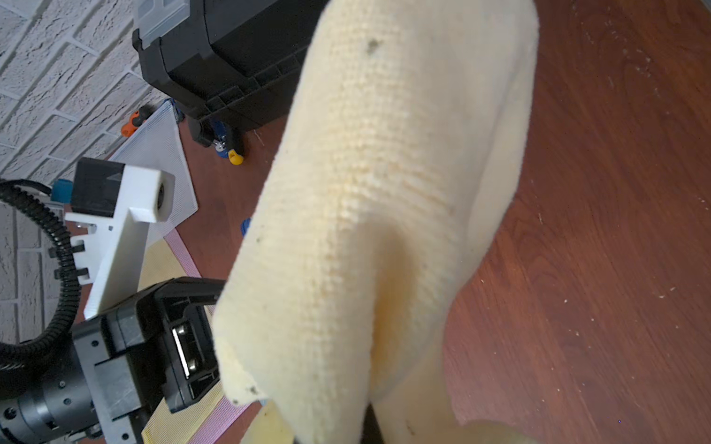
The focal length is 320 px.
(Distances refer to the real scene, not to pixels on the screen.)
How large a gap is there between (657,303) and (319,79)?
35.1 cm

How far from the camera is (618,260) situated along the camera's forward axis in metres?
0.290

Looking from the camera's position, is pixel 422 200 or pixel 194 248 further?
pixel 194 248

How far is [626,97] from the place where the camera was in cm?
30.2

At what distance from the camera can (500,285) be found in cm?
32.9

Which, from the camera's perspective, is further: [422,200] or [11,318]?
[11,318]

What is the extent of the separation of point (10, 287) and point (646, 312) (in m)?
1.099

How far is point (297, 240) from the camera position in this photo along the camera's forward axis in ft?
0.218

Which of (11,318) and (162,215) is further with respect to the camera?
(11,318)

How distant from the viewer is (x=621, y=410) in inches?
11.18

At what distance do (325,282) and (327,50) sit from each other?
4.5cm

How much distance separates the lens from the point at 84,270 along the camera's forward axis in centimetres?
18.4

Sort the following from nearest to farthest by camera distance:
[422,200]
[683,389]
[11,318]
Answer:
[422,200]
[683,389]
[11,318]

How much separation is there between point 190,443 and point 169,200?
466 mm

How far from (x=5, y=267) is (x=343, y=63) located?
3.318ft

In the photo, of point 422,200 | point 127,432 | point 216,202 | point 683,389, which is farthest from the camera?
point 216,202

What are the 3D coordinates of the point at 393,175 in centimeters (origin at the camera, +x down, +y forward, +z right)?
(-0.9, 6.3, 0.7)

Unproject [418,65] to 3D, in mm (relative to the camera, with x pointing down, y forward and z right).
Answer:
(-29, 63, 12)

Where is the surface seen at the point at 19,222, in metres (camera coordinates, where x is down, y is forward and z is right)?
(0.001, 0.733, -0.812)

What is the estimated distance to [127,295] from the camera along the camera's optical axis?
0.662ft

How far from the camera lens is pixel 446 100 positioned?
2.58 inches

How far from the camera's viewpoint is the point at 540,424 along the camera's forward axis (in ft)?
1.008

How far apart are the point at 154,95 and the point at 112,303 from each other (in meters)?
0.582
